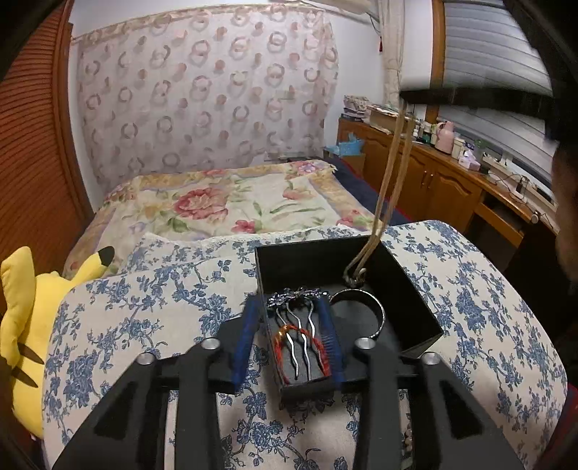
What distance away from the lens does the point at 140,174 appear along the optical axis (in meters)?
1.579

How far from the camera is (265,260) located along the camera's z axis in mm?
206

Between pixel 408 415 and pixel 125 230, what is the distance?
96.3 centimetres

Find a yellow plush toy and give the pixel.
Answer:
[21,325]

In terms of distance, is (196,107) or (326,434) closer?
(326,434)

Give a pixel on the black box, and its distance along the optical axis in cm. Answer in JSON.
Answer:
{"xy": [393, 278], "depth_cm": 19.8}

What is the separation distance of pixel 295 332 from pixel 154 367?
143 millimetres

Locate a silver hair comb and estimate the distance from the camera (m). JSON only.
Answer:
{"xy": [297, 295], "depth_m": 0.214}

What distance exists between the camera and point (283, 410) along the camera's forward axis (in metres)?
0.139

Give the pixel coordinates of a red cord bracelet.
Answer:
(318, 346)

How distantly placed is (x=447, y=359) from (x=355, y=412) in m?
0.116

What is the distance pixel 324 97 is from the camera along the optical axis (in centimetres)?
171.2

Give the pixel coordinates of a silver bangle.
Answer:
(379, 313)

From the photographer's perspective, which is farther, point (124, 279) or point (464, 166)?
point (464, 166)

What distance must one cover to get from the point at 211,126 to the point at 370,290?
188.5 centimetres

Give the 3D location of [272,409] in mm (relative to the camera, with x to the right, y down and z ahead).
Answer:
(-13, 128, 139)

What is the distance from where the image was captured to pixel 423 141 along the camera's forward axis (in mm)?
1397

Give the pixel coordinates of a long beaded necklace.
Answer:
(388, 173)

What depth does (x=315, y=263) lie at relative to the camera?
0.224 m

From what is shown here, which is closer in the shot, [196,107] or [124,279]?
[124,279]

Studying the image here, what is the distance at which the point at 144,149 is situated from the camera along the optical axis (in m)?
1.467

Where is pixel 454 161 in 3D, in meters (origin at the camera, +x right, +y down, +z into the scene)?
(1.089, -0.553, 1.081)

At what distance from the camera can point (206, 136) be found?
1639 millimetres
